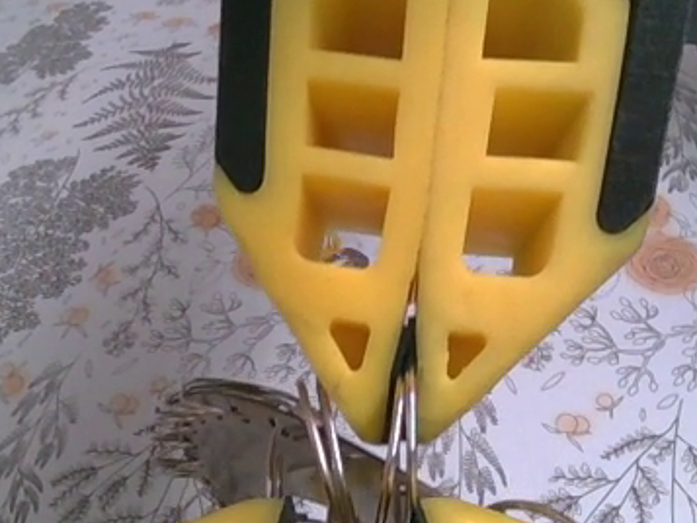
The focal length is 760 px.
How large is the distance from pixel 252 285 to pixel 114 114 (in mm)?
209

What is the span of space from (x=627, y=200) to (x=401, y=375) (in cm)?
3.3

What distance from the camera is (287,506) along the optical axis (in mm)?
90

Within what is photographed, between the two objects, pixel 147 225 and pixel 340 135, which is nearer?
pixel 340 135

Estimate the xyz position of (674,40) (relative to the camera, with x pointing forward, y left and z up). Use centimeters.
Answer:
(8.2, -3.5, 2.4)

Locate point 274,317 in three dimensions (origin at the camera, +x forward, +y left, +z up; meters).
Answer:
(0.382, 0.037, -0.028)

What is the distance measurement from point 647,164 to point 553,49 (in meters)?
0.018

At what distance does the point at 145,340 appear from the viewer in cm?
38.2

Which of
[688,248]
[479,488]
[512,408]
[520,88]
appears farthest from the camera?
[688,248]

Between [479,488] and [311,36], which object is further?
[479,488]

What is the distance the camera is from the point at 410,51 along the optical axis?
0.277 ft

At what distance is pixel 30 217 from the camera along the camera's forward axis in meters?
0.462

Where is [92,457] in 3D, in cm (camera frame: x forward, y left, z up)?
(33.7, 11.4, -8.7)

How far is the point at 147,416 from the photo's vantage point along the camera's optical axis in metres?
0.349

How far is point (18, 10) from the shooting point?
0.667 metres

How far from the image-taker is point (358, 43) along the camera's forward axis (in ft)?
0.315

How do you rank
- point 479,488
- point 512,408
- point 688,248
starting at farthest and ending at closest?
point 688,248
point 512,408
point 479,488

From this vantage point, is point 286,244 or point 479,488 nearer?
point 286,244

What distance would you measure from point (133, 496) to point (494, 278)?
27.5 cm

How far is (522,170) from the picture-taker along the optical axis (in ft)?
0.282

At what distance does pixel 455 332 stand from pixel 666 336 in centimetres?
28.8

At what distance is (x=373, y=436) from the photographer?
0.308ft

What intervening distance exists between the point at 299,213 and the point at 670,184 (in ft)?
1.230
